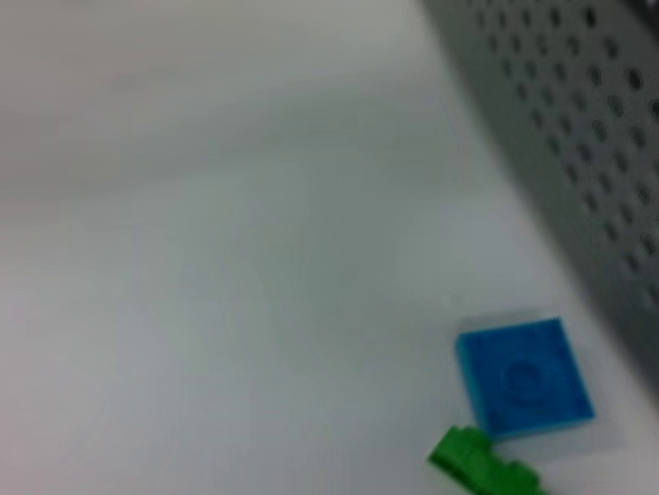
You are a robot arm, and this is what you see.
Input: Assuming x increases rightward, does the blue block at column 522, row 376 have a larger x-coordinate than the image's centre pixel?
Output: Yes
Input: If you slide a sheet of paper down over the printed photo from its top edge, which of the green block at column 506, row 487 or the blue block at column 522, row 376 gets hidden first?
Output: The blue block
Input: To drag the blue block at column 522, row 376 away from the centre of the photo, which way should it be pulled, right or left?
Output: Right
